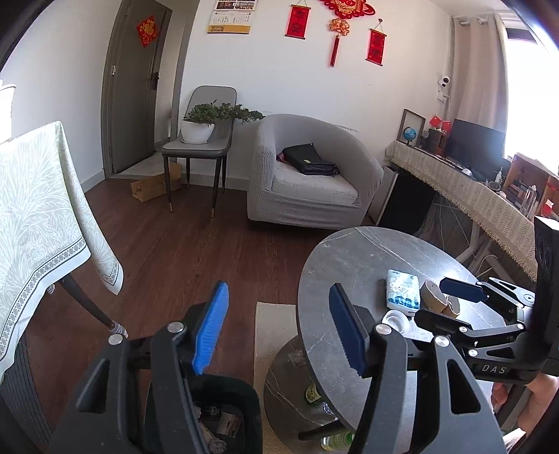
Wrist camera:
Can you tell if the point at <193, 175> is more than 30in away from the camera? yes
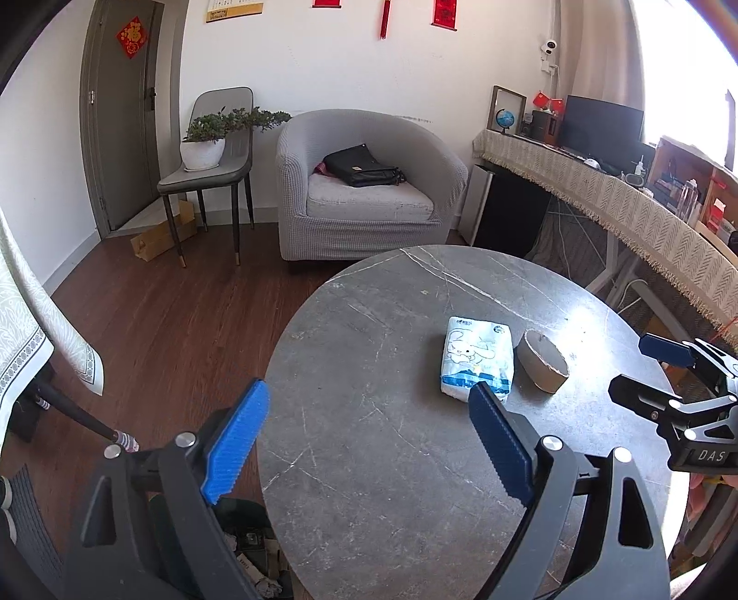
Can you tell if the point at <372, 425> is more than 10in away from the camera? no
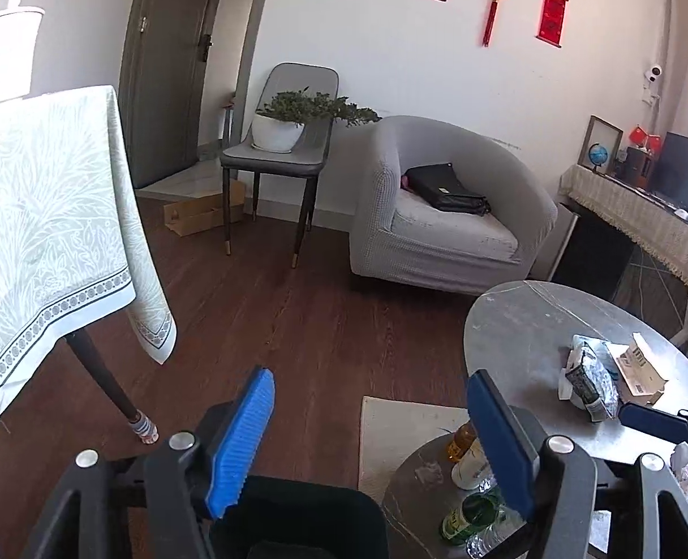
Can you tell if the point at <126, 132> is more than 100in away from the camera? no
